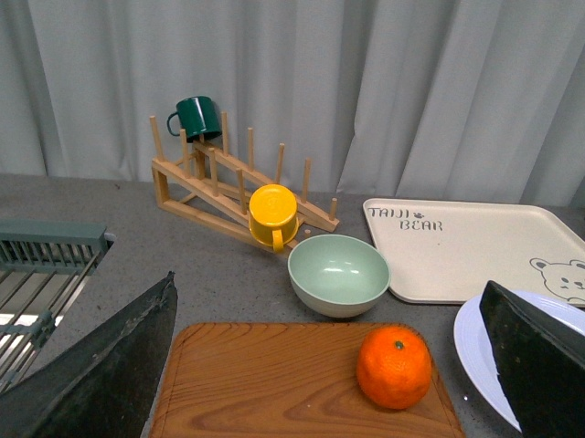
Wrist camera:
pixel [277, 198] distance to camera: 51.4 cm
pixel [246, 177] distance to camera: 68.7 cm
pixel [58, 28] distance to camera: 60.7 cm
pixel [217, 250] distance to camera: 59.2 cm
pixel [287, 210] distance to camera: 51.0 cm
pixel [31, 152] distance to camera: 74.9 cm
